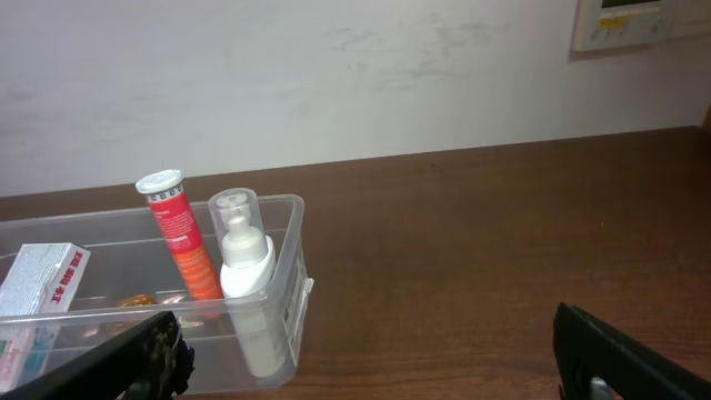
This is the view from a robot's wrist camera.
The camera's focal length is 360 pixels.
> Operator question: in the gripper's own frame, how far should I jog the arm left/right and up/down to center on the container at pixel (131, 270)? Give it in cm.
22.6 cm left, then 14.7 cm down
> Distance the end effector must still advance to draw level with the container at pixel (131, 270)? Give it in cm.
22.7 cm
